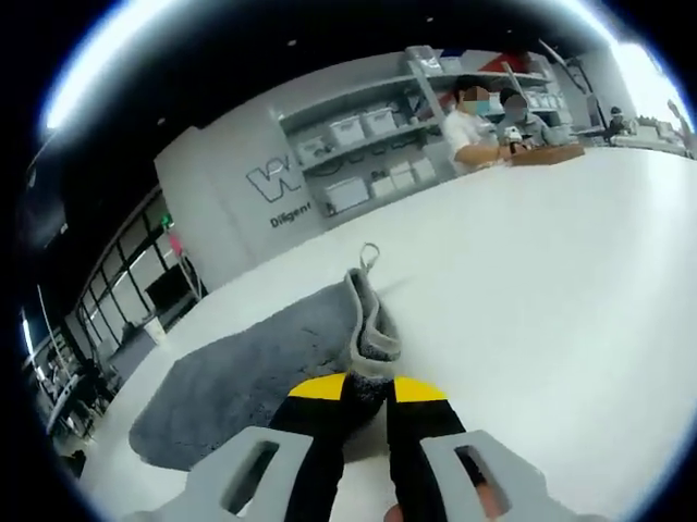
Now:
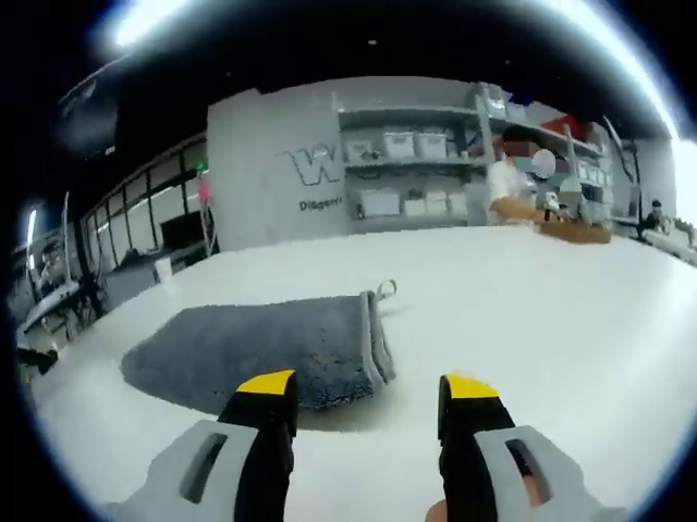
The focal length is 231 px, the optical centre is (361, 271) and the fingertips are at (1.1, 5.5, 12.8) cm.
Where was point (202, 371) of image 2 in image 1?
[197, 425]
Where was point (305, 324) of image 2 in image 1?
[293, 334]
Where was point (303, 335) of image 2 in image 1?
[292, 348]
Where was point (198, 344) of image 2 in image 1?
[191, 394]
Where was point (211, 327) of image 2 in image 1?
[202, 371]
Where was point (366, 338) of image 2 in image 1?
[358, 326]
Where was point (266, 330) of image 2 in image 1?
[254, 355]
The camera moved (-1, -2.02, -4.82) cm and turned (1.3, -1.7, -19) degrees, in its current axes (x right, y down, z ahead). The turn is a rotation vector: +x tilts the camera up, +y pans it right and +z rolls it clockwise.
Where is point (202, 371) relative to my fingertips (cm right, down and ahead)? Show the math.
Same point in image 1: (197, 425)
Lens distortion: too large to triangulate
Estimated depth ≈ 18.2 cm
Right of the camera ≈ -16.7 cm
Down from the camera ≈ 10.5 cm
Offset = (right, down, depth) - fingertips = (-16.7, 10.5, 18.2) - (1.1, 5.5, 12.8) = (-17.8, 5.0, 5.4) cm
If I closed now, would that point be between the fingertips? no
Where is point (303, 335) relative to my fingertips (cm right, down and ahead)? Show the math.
Same point in image 1: (292, 348)
Lens distortion: too large to triangulate
Estimated depth ≈ 23.3 cm
Right of the camera ≈ -6.2 cm
Down from the camera ≈ 6.8 cm
Offset = (right, down, depth) - fingertips = (-6.2, 6.8, 23.3) - (1.1, 5.5, 12.8) = (-7.3, 1.3, 10.5) cm
If I closed now, would that point be between the fingertips? no
